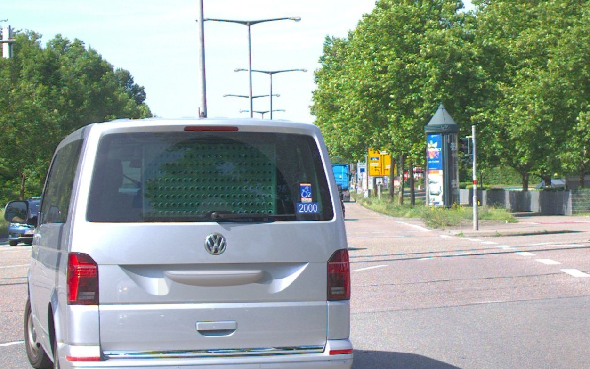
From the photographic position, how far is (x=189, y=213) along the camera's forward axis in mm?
9773

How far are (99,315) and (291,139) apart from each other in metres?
1.56

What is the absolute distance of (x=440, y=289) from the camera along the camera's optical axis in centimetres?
2270

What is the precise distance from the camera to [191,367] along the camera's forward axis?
31.2 feet

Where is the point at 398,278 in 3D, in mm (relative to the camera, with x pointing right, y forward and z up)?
(1591, 24889, -1442)

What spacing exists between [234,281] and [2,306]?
12411 mm

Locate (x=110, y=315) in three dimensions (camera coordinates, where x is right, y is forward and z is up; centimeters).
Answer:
(-108, 944, -76)

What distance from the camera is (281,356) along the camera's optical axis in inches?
379

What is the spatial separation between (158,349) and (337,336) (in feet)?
3.57

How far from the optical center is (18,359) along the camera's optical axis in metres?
14.9

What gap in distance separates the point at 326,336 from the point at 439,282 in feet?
47.4

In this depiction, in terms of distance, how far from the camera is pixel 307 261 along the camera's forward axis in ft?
31.7

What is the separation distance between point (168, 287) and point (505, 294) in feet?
41.3

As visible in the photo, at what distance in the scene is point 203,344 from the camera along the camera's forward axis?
952cm

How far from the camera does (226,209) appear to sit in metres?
9.54

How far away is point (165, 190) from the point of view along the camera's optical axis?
9677 mm

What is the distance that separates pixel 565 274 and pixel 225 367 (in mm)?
16240

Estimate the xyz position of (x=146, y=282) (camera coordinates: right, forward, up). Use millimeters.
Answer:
(-871, 9500, -572)
